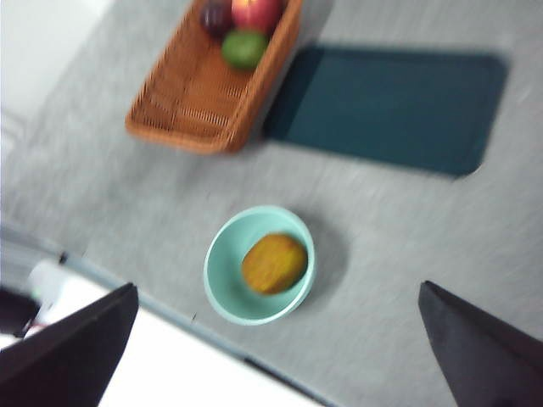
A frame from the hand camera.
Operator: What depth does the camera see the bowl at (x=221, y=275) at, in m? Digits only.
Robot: 0.413
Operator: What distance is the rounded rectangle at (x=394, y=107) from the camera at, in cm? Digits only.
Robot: 44.9
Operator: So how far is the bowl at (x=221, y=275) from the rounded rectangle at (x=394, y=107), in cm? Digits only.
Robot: 27.7
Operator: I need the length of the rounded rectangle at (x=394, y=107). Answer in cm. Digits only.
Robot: 26.2
